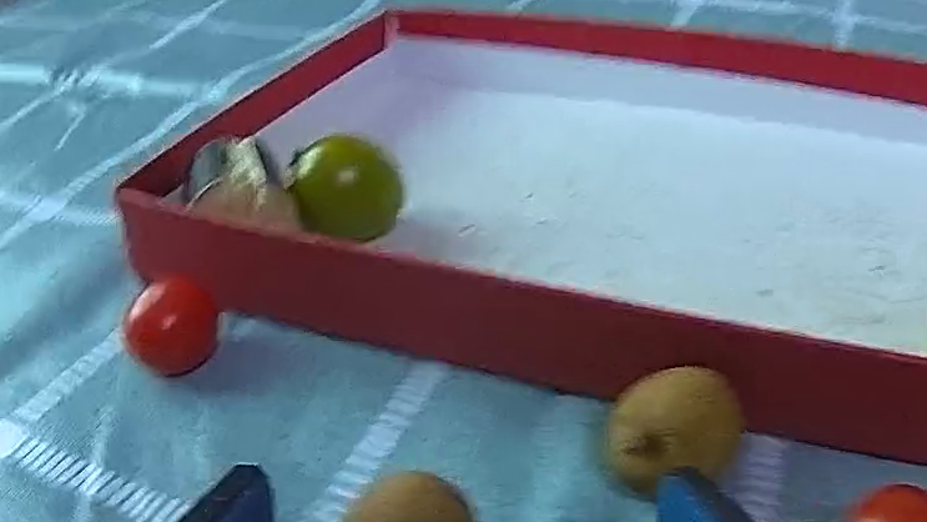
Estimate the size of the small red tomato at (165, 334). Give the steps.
Actual size ≈ 2.7 cm
Opposite edges: (138, 362), (208, 292)
Size in the image = √((208 − 138)² + (362 − 292)²) = 99 px
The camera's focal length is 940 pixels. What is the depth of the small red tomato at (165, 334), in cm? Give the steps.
Distance from the camera = focal length × actual size / size in the image = 940 × 2.7 / 99 = 25.6 cm
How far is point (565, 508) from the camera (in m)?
0.198
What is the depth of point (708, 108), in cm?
36.3
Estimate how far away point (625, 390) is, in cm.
21.9
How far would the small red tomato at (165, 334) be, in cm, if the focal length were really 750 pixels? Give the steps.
Distance from the camera = focal length × actual size / size in the image = 750 × 2.7 / 99 = 20.5 cm
